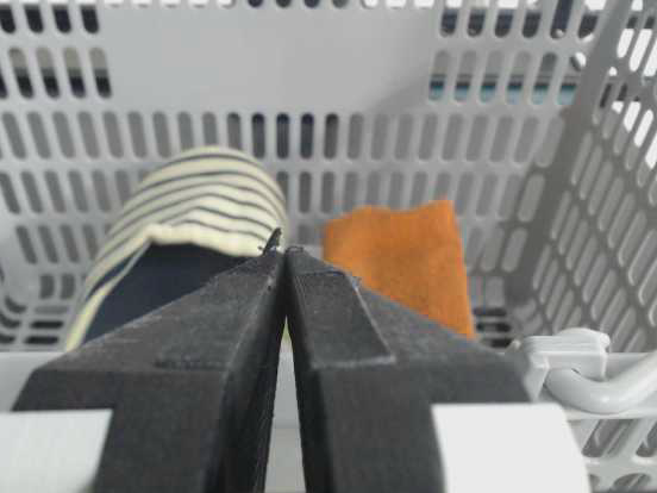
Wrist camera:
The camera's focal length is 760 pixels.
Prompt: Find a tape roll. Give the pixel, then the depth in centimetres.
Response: I can't see the tape roll here.

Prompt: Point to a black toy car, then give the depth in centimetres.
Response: The camera can't see the black toy car from here.

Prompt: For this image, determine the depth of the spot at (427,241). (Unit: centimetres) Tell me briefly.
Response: Maybe 41.4cm.

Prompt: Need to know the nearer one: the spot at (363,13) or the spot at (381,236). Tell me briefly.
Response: The spot at (363,13) is closer.

